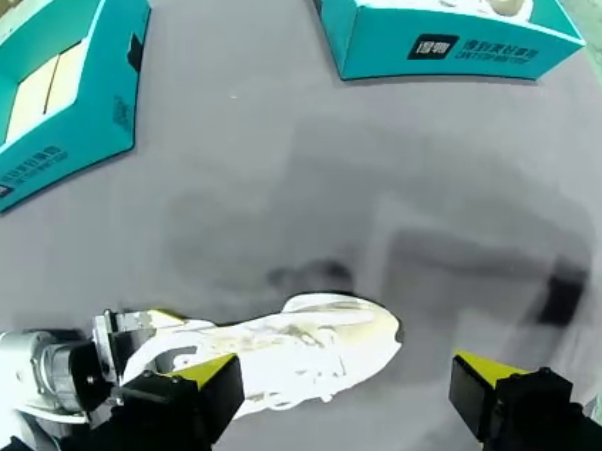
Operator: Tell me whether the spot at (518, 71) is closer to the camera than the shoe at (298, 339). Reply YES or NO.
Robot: NO
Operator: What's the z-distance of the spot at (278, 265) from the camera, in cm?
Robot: about 33.9 centimetres
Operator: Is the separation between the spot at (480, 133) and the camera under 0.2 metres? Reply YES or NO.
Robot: NO
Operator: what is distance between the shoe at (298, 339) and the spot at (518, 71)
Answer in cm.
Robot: about 50.1 centimetres
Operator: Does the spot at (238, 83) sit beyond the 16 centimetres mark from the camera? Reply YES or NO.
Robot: YES
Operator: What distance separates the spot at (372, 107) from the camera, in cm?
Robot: about 36.1 centimetres
